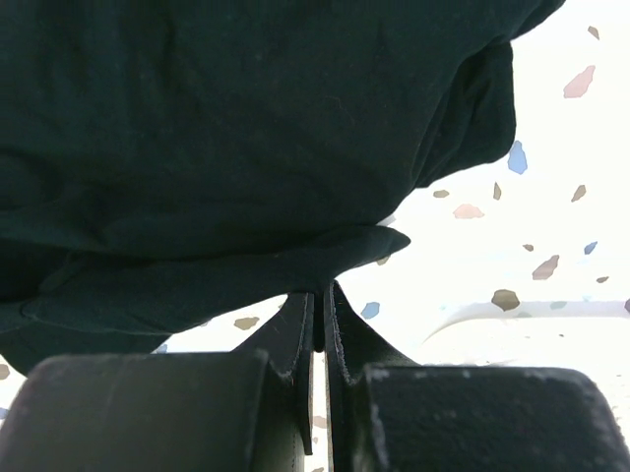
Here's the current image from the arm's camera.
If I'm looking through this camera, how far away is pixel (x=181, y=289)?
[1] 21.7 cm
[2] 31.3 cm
[1] 21.7 cm
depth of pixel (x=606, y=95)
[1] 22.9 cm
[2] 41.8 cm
[1] 22.9 cm
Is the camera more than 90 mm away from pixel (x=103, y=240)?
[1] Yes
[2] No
[1] Yes
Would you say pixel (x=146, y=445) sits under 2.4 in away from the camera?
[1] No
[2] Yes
[2] Yes
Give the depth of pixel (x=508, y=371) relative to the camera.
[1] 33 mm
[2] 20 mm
[1] 33 mm
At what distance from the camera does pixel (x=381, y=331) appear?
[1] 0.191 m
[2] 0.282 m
[2] 0.282 m
